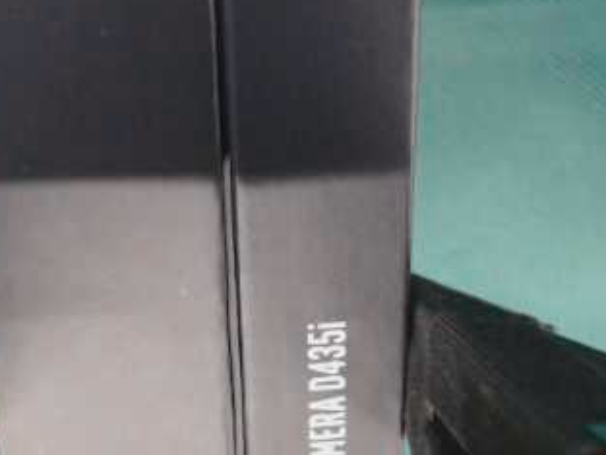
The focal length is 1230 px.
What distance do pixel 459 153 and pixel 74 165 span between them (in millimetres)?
136

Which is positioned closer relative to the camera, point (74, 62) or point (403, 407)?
point (74, 62)

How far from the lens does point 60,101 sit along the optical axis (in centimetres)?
13.5

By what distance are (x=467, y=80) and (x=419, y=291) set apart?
0.343 ft

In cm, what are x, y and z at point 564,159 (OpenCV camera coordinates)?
(5.5, -1.5, 26.5)

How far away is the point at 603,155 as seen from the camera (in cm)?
26.6

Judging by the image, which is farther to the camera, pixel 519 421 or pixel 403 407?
pixel 403 407

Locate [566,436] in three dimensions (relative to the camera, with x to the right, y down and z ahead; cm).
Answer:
(2.3, 1.8, 11.0)

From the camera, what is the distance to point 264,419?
156 mm

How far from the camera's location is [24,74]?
0.437 ft

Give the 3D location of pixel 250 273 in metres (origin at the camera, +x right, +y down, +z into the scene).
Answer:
(-0.006, 0.005, 0.147)

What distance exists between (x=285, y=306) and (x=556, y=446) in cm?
4.6

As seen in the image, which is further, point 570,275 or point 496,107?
point 570,275

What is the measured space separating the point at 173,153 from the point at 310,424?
0.041 m

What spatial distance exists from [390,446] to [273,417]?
0.016m

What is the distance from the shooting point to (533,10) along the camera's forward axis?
248 millimetres

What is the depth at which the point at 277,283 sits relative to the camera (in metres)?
0.148

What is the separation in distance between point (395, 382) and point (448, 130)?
112 mm

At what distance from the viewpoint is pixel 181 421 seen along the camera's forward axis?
15.5 cm

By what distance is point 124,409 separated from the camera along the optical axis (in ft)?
0.504

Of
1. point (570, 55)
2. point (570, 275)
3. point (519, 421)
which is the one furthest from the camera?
point (570, 275)

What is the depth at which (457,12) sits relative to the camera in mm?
246

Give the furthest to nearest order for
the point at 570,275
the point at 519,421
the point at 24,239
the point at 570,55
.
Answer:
the point at 570,275, the point at 570,55, the point at 24,239, the point at 519,421
